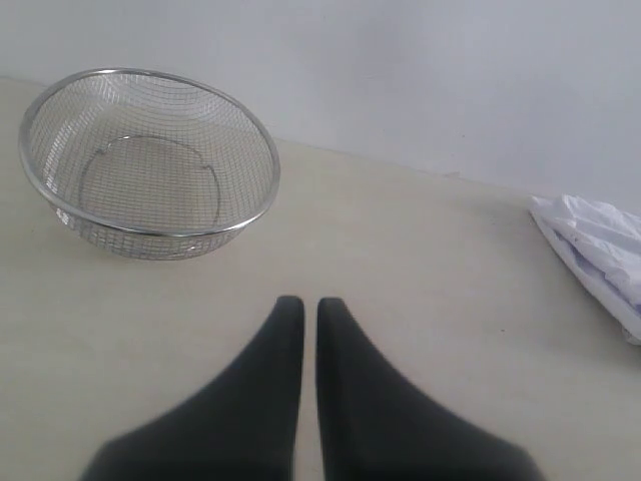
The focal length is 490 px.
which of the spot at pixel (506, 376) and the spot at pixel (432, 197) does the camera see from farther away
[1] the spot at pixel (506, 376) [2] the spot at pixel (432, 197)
2
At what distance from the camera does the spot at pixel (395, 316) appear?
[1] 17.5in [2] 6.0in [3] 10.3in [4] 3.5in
1
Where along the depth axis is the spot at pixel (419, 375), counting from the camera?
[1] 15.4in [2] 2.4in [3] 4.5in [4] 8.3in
1
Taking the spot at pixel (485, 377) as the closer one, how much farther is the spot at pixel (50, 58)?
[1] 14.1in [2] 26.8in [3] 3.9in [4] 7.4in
4
